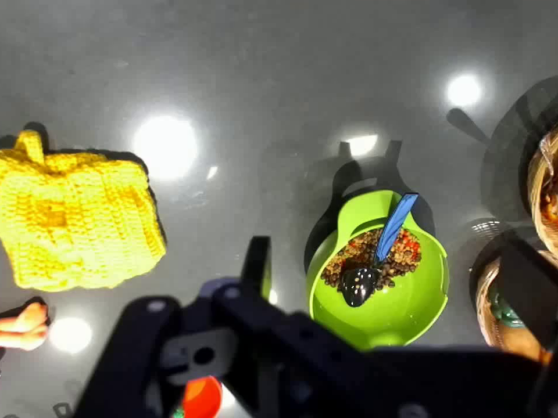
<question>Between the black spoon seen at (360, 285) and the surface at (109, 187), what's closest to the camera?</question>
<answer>The surface at (109, 187)</answer>
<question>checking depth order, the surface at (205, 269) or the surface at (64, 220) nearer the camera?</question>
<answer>The surface at (64, 220)</answer>
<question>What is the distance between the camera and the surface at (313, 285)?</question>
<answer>19.7 inches</answer>
